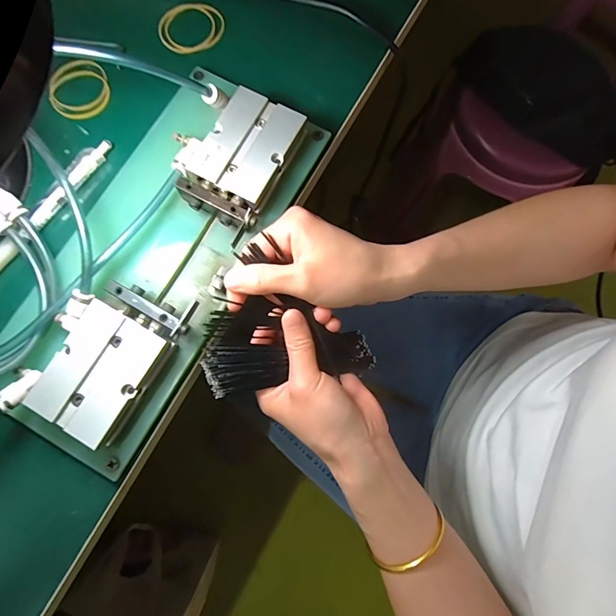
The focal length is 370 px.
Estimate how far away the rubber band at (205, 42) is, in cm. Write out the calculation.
Edge pixels: (157, 28), (225, 28)
True span ≈ 5.6 cm
Span in the image = 225 - 157 = 68 px
Depth = focal length × true span / span in the image = 370 × 5.6 / 68 = 30.5 cm
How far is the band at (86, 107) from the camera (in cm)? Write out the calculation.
Edge pixels: (48, 90), (110, 90)
True span ≈ 5.0 cm
Span in the image = 110 - 48 = 62 px
Depth = focal length × true span / span in the image = 370 × 5.0 / 62 = 29.8 cm
